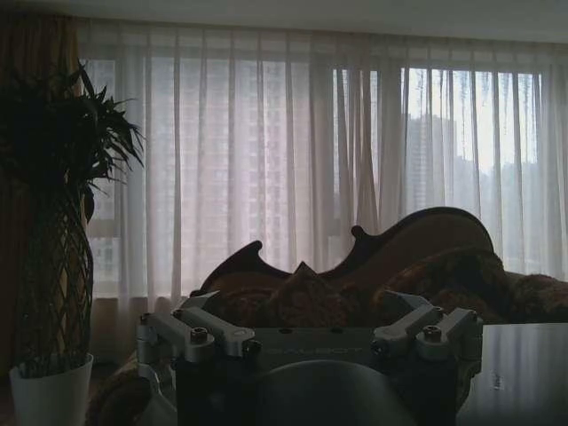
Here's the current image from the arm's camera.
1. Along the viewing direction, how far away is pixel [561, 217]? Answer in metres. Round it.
2.6
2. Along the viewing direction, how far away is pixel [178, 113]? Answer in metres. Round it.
2.4
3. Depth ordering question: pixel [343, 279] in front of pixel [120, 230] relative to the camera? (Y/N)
Y
